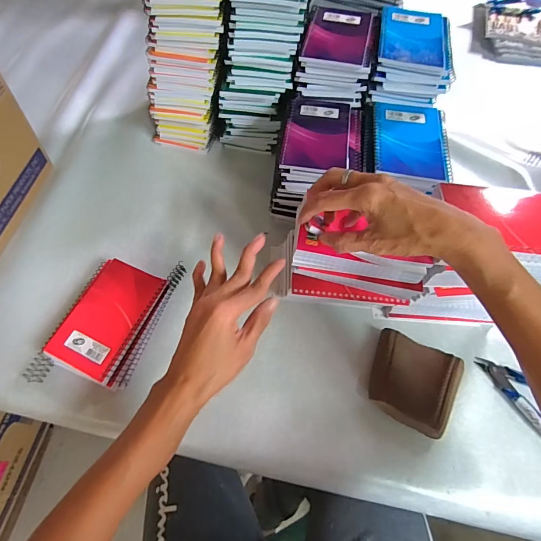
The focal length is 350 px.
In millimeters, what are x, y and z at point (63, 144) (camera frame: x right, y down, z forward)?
(-351, -213, 549)

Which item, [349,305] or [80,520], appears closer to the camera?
[80,520]

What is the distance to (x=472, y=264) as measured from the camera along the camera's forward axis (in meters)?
0.280

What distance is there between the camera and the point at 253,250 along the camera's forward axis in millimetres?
351

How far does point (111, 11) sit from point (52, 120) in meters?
0.402

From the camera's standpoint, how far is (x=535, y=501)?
396 millimetres

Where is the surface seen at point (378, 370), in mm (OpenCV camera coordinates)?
(117, 108, 419)

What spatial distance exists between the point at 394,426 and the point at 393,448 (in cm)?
2.1

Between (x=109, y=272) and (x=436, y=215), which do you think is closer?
(x=436, y=215)

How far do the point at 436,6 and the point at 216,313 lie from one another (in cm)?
98.3

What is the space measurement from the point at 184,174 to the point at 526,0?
2.922 feet

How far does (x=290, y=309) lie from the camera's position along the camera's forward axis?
0.462 meters

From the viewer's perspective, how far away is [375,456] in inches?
15.30

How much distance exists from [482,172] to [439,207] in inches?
14.56

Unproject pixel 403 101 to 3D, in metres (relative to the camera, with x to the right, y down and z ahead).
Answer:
(0.179, -0.233, 0.488)

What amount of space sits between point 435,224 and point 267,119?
1.128 ft

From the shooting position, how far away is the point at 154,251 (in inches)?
18.98

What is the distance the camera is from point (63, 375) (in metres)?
0.392

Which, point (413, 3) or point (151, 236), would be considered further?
point (413, 3)

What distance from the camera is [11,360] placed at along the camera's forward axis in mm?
387

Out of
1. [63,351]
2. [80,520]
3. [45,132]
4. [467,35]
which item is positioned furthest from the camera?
[467,35]

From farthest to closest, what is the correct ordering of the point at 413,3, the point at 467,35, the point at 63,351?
1. the point at 413,3
2. the point at 467,35
3. the point at 63,351

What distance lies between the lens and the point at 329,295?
413 millimetres
